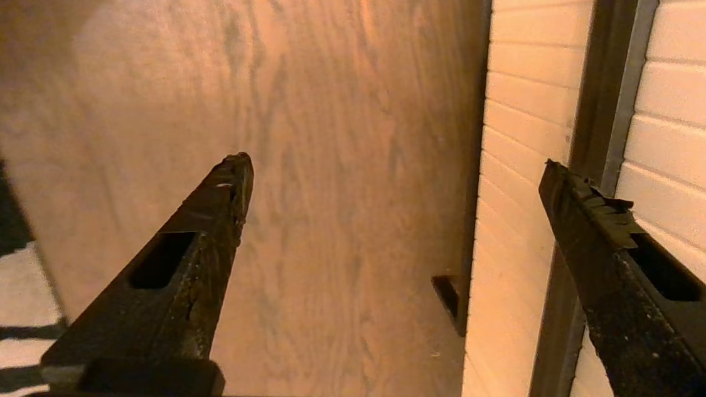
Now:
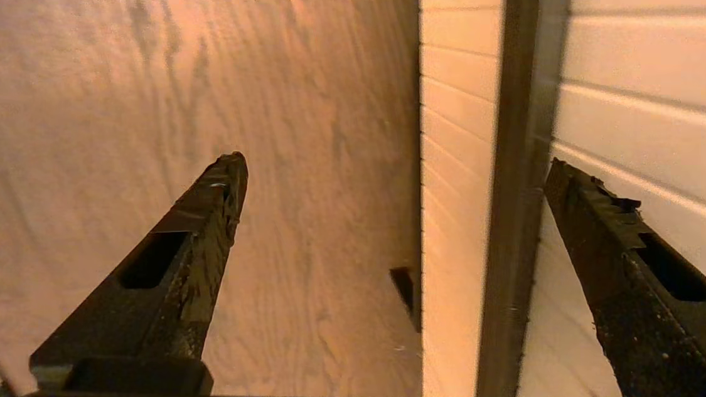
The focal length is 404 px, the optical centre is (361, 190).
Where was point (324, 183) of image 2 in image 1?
[378, 192]
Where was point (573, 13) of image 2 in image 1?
[650, 60]
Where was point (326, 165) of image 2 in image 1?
[382, 176]
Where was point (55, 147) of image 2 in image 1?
[147, 146]
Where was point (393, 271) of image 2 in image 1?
[435, 279]
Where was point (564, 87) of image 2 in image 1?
[637, 119]
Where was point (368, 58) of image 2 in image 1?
[428, 79]
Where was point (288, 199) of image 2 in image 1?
[344, 205]
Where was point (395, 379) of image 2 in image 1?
[428, 384]
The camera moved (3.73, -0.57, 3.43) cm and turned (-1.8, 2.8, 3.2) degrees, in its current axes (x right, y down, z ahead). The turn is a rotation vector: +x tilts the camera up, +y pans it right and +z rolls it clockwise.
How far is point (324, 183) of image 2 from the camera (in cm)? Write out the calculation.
Same point in image 1: (378, 192)
Lens distortion: small
Corrected for the turn = (378, 192) rotated by (1.8, -2.8, -3.2) degrees = (358, 179)
Disparity in x = 358 - 324 = 34 px
Pixels from centre = 358 - 361 = -3 px
Depth = (focal length · move right - pixels from centre · move ahead) / disparity = (404 · 3.73 - (-3) · 3.43) / 34 = (1506.92 - (-10.29)) / 34 = 1517.21 / 34 = 44.6 cm
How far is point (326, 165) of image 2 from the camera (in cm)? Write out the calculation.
Same point in image 1: (382, 176)
Lens distortion: small
Corrected for the turn = (382, 176) rotated by (1.8, -2.8, -3.2) degrees = (361, 163)
Disparity in x = 361 - 326 = 35 px
Pixels from centre = 361 - 361 = 0 px
Depth = (focal length · move right - pixels from centre · move ahead) / disparity = (404 · 3.73 - 0 · 3.43) / 35 = (1506.92 - 0) / 35 = 1506.92 / 35 = 43.1 cm
